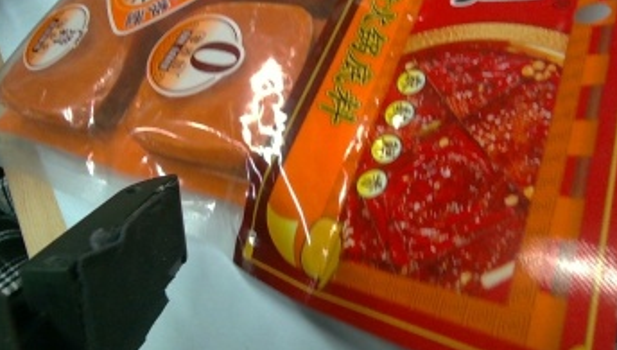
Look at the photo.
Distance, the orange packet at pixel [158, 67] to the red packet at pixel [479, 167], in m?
0.109 meters
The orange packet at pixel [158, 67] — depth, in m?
0.136 meters
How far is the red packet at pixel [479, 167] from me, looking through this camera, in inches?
3.6 inches
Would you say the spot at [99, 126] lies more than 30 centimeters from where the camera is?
No
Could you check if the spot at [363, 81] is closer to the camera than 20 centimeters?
Yes
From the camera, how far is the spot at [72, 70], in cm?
15.4 centimeters
